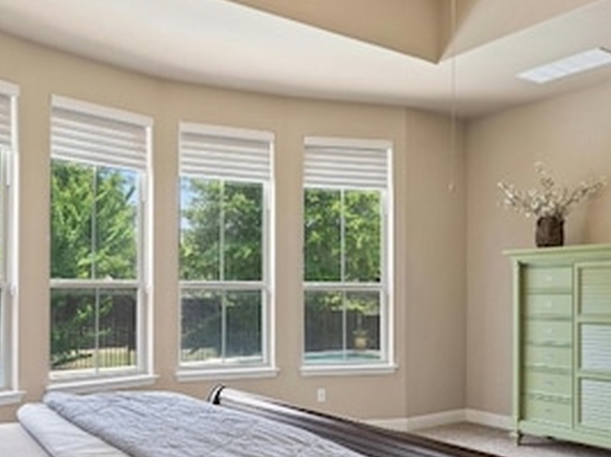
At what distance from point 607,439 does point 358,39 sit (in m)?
3.12

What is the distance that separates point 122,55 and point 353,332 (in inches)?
111

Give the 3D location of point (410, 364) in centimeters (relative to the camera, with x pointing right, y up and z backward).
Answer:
(89, -119, -558)

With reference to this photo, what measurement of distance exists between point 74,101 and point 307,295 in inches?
91.2

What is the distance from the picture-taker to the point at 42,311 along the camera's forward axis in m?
3.99

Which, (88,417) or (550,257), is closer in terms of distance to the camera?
(88,417)

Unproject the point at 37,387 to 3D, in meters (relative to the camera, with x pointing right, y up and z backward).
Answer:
(-1.68, -1.00, -3.90)

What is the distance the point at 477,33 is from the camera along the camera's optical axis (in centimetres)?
452

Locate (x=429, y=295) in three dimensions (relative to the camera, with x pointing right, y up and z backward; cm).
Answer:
(106, -62, -577)

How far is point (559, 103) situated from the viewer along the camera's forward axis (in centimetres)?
551

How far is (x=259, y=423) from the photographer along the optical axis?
204 cm

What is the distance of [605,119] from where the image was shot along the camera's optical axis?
5223mm

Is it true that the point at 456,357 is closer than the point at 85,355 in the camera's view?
No

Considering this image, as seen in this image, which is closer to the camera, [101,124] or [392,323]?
[101,124]

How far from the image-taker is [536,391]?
4.94 metres

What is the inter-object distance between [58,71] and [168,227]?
48.9 inches

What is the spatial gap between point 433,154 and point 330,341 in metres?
1.87

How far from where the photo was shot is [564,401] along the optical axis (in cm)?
475

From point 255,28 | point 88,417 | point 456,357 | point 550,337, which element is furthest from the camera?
point 456,357

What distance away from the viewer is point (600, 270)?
4.65 meters

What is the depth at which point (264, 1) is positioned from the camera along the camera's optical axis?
12.7ft

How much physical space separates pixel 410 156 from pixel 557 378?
2.17 metres

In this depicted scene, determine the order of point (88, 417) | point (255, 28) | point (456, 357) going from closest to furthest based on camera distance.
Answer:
point (88, 417) < point (255, 28) < point (456, 357)
